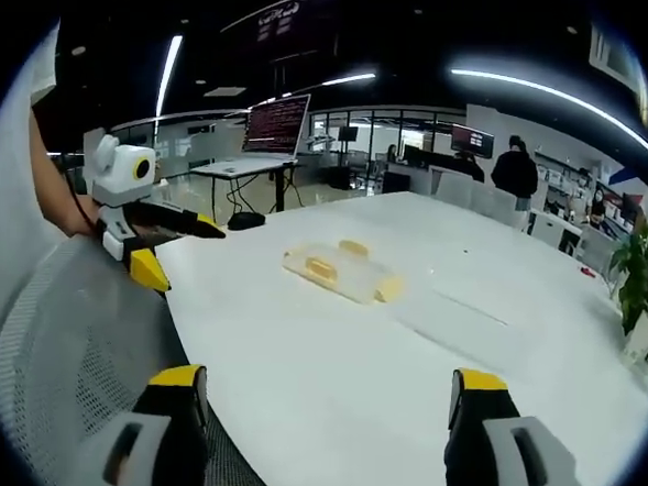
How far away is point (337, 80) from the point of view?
4.112m

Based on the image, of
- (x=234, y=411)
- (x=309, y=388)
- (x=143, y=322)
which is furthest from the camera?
(x=143, y=322)

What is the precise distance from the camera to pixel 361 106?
5004 mm

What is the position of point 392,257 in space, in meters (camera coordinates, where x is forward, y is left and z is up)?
(0.453, -0.137, -0.029)

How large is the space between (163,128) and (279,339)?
6190 mm

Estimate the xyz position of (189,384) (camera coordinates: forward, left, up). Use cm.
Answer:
(7.1, 5.6, -5.7)

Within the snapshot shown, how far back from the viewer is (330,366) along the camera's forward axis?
218 millimetres

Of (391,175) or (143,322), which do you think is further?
(391,175)

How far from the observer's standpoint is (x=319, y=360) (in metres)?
0.225

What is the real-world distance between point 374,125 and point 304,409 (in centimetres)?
587.6

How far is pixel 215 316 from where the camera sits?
0.275 m

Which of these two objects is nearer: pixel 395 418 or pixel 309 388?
pixel 395 418

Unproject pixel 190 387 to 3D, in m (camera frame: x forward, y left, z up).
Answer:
(0.069, 0.054, -0.057)

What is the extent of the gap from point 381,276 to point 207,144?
18.818ft

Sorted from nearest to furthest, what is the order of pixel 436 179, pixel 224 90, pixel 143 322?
pixel 143 322 < pixel 436 179 < pixel 224 90

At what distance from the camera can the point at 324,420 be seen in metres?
0.159

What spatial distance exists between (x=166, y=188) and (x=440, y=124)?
5.322 m

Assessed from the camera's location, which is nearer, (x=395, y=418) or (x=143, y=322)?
(x=395, y=418)

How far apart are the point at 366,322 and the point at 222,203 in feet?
10.959

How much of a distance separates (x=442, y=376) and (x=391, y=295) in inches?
6.10

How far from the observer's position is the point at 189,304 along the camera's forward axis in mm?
290

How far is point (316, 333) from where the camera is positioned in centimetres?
26.2

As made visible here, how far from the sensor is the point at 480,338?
246 mm
